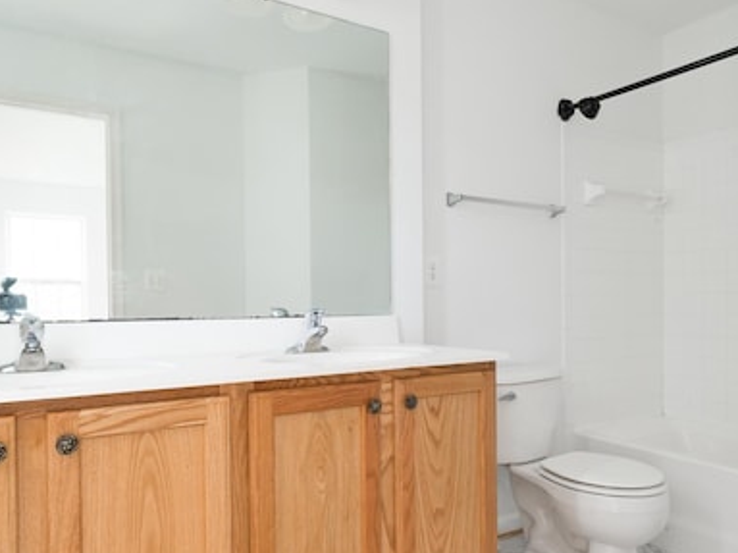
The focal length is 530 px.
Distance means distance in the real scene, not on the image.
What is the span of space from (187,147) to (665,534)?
7.63ft

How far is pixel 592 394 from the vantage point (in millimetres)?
2567

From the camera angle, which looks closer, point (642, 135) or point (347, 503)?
point (347, 503)

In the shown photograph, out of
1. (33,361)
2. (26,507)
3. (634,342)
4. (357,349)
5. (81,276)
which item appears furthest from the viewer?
(634,342)

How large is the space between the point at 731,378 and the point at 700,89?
147 cm

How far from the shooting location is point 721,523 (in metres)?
1.99

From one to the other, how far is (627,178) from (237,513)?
2547mm

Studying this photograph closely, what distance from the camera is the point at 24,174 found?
1.37 m

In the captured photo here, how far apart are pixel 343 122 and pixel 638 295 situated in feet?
6.08

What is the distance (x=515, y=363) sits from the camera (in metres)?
2.26

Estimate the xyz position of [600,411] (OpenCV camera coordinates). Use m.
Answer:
(1.12, 0.66, 2.59)

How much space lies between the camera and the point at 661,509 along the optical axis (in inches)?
68.0

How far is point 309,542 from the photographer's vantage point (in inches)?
45.0

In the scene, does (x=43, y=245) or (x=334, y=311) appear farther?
(x=334, y=311)

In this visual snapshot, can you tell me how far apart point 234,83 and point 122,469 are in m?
1.19

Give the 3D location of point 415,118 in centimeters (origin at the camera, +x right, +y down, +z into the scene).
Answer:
(16, -57, 197)

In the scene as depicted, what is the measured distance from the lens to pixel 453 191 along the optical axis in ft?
7.21

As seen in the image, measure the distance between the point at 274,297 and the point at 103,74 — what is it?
78cm

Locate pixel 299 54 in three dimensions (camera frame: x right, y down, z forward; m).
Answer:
(-0.23, -0.72, 1.79)

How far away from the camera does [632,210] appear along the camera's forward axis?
280 centimetres

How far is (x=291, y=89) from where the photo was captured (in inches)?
70.4

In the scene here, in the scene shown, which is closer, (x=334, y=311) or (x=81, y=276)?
(x=81, y=276)

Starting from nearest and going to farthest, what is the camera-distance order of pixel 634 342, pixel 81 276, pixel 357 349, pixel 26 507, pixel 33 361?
pixel 26 507, pixel 33 361, pixel 81 276, pixel 357 349, pixel 634 342
